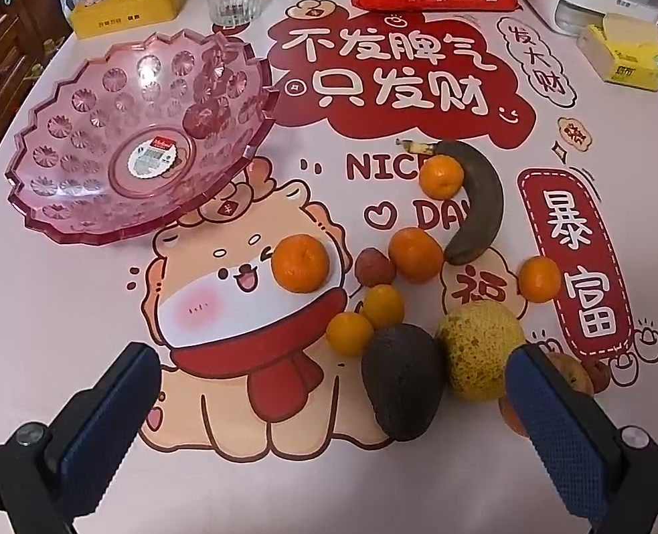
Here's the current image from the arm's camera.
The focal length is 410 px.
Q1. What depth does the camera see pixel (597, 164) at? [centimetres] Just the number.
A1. 40.4

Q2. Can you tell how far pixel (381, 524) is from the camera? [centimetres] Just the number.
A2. 25.3

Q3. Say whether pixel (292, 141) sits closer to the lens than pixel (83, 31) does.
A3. Yep.

